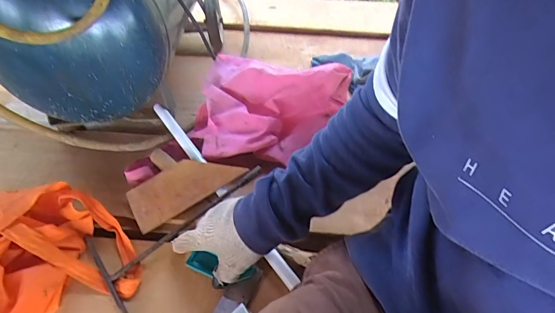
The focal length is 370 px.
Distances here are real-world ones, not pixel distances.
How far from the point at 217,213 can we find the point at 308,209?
133mm

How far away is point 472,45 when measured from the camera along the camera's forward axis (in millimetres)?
215

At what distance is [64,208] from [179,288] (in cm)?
23.0

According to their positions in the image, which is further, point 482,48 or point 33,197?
point 33,197

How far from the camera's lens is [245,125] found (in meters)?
0.676

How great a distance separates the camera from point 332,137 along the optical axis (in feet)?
1.501

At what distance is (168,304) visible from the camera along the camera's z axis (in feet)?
1.751

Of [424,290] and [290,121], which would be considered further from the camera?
[290,121]

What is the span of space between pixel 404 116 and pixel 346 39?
890 mm

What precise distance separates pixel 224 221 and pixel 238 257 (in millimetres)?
51

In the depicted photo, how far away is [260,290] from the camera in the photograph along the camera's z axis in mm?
545

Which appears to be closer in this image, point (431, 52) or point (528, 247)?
point (528, 247)

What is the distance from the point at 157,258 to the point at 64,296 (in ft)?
0.444

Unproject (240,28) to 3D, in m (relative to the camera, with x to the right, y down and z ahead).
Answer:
(-0.116, -0.396, 1.161)

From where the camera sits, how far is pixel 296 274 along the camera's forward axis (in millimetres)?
544

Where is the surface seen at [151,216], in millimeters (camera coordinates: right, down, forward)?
(-205, 98, 611)

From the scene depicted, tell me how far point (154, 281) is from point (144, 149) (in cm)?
24.4

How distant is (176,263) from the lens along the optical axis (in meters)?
0.569

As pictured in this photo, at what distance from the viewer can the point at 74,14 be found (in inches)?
22.50

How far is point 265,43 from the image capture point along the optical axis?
1104 mm

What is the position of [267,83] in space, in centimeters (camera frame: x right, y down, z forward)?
(-1.8, -13.5, 68.7)

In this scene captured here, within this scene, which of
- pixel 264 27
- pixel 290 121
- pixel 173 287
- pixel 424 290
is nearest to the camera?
pixel 424 290

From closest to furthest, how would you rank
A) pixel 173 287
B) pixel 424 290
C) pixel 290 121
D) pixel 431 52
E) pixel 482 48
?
1. pixel 482 48
2. pixel 431 52
3. pixel 424 290
4. pixel 173 287
5. pixel 290 121
